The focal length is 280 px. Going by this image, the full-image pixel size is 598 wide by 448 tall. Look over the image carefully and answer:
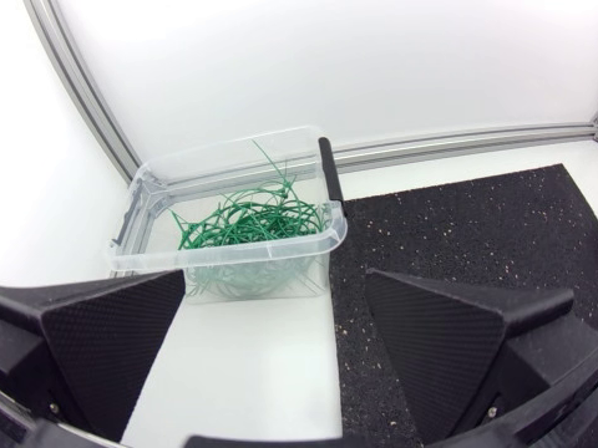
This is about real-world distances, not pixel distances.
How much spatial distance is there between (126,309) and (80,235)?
435 millimetres

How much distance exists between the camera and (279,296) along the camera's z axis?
39.6cm

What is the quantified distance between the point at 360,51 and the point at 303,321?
0.43m

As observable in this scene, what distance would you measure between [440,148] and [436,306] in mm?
530

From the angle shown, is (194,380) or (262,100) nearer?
(194,380)

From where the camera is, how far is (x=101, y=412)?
5.2 cm

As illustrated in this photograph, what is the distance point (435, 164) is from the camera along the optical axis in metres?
0.52

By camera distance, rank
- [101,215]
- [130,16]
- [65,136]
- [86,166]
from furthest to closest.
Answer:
[101,215] → [86,166] → [65,136] → [130,16]

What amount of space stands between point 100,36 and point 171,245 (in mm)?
420

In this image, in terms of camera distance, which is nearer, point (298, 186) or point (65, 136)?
point (65, 136)

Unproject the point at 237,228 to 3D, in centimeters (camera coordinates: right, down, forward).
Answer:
(-9.1, 0.7, 41.3)

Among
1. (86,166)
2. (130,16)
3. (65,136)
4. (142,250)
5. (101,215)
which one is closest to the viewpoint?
(130,16)

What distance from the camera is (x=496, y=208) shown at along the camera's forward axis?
1.363 ft

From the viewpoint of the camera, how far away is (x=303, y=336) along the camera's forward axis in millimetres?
367

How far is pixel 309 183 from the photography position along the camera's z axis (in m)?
0.54

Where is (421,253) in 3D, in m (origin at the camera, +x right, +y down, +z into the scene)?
(0.186, 0.046, 0.398)

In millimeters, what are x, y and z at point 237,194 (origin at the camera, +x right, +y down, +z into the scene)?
(-124, -59, 559)

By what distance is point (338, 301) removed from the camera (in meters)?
0.38

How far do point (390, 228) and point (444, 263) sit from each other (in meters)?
0.10

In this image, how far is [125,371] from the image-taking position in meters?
0.07

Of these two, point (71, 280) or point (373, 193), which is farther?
point (373, 193)

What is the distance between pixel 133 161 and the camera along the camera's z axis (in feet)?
1.66

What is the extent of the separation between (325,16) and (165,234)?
50.0 cm
